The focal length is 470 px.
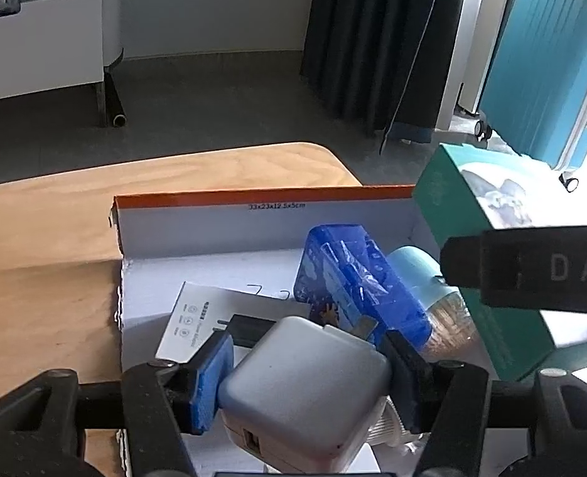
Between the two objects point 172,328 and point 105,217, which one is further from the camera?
point 105,217

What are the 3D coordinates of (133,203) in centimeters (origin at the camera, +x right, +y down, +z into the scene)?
(-10.0, -2.2, 28.3)

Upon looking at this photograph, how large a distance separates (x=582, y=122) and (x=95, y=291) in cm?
130.4

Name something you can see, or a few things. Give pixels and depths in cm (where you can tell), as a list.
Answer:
- blue packet (360,289): 22.1 cm
- pale blue-capped container (425,289)
- white square charger (304,396): 11.7 cm
- open white cardboard box (247,220): 31.0 cm
- bandage box (469,211)
- white leaflet (199,321): 23.3 cm

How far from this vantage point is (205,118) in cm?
130.6

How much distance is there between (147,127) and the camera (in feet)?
4.024

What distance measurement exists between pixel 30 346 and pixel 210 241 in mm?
136

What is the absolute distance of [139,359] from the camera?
24.2cm

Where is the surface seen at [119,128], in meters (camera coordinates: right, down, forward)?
(-0.479, -0.300, 1.210)

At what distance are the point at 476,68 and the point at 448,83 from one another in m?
0.375

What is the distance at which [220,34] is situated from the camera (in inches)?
59.13

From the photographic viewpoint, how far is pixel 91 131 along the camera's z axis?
1.181m

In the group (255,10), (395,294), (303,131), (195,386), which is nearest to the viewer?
(195,386)

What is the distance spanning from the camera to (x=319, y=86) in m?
1.494

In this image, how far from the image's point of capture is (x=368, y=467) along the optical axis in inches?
7.98

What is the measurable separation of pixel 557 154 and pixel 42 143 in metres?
1.425

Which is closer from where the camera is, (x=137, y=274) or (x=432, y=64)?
(x=137, y=274)

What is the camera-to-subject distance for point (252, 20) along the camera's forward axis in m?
1.503
